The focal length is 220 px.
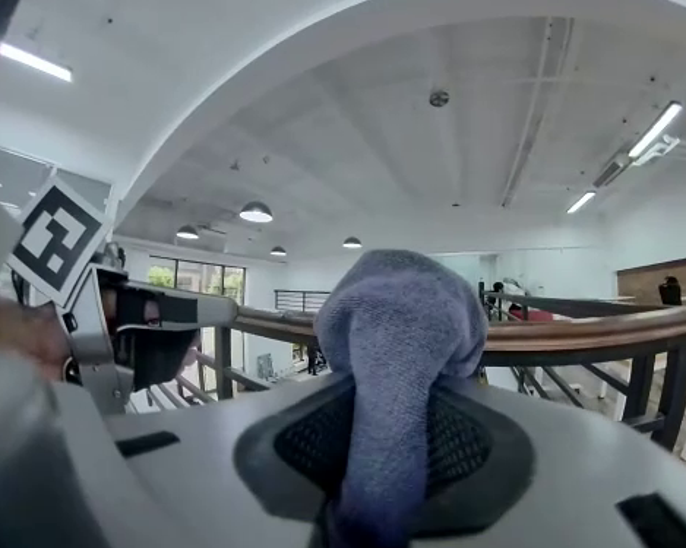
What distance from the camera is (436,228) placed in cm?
607.4

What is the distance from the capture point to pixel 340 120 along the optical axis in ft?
9.88

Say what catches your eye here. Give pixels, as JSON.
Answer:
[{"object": "soft blue-grey cloth", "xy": [398, 364]}]

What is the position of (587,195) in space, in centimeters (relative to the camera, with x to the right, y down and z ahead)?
(528.6, -174.3, 289.7)

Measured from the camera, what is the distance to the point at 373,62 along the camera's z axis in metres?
1.93

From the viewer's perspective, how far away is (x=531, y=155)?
8.377 ft

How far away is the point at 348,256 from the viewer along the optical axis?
771.5 cm

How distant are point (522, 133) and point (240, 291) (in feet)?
30.99

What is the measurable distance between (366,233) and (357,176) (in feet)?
9.22

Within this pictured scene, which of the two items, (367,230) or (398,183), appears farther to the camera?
(367,230)

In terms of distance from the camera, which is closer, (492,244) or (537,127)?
(537,127)

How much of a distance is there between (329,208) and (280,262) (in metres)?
4.01

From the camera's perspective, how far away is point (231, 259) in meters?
7.83

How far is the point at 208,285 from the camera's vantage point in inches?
290.24

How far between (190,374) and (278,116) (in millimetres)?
7702

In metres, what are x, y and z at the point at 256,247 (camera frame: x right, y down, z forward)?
(-3.109, -0.919, 7.884)

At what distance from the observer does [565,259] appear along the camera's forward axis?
13.241ft

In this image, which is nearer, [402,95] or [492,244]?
[402,95]
